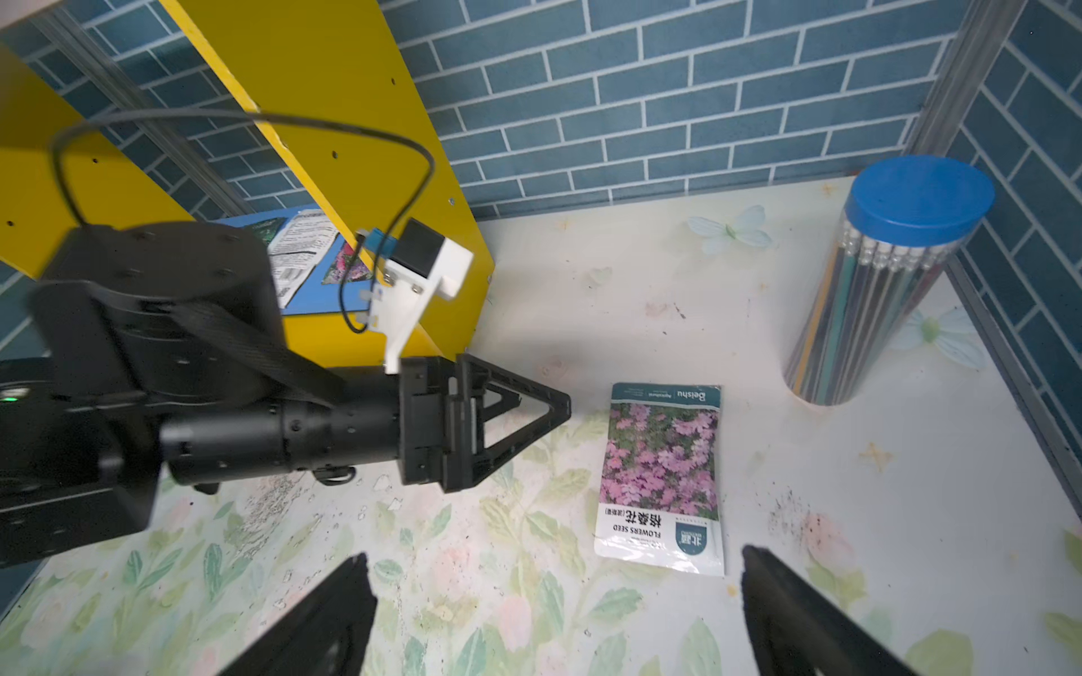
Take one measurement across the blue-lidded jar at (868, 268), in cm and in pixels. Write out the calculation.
Real size ~ 6.6 cm
Edges: (836, 245), (917, 304)
Apparent size = sqrt((917 - 836)**2 + (304 - 245)**2) = 100 px
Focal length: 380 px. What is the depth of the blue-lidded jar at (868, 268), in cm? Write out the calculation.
Distance = focal length * real size / apparent size = 380 * 6.6 / 100 = 25.1 cm
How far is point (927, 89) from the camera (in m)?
0.47
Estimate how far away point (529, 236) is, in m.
0.64
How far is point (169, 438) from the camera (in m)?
0.18
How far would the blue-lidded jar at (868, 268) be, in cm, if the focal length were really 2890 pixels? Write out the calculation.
Distance = focal length * real size / apparent size = 2890 * 6.6 / 100 = 190.7 cm
